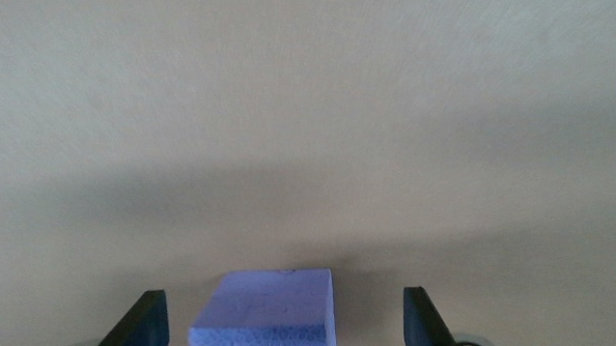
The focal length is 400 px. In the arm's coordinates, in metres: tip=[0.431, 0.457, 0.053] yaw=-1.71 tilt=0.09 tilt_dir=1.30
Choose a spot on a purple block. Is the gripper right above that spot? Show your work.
Purple block: pixel (264, 333)
Going straight down, the gripper lands at: (300, 251)
Error right in the picture ≈ -0.007 m
Error up in the picture ≈ -0.008 m
Picture right, in the arm's axes = (cos(yaw), sin(yaw)) = (cos(-1.71), sin(-1.71)) = (-0.139, -0.990)
Picture up, in the arm's axes = (-sin(yaw), cos(yaw)) = (0.990, -0.139)
Move = error right * picture right + error up * picture up = -0.007 * (-0.139, -0.990) + (-0.008) * (0.990, -0.139) = (-0.007, 0.008) m
Goal = tip + move = (0.431, 0.457) + (-0.007, 0.008) = (0.424, 0.465) m
Distance to move = sqrt((-0.007)^2 + 0.008^2) = 0.011 m
Lined up (within 0.02 m)? 0.011 < 0.02, so yes
